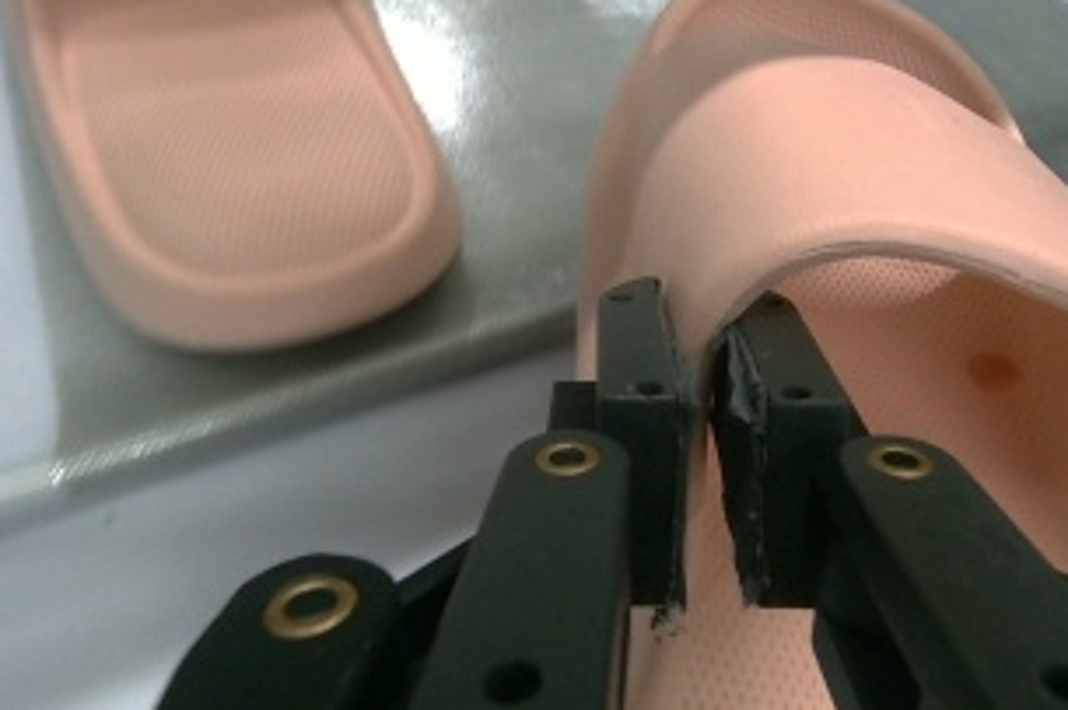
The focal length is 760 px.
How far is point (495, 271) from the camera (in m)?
0.210
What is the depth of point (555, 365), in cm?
20.1
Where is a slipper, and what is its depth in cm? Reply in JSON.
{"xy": [246, 169], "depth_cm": 17.9}
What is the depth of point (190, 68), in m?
0.198
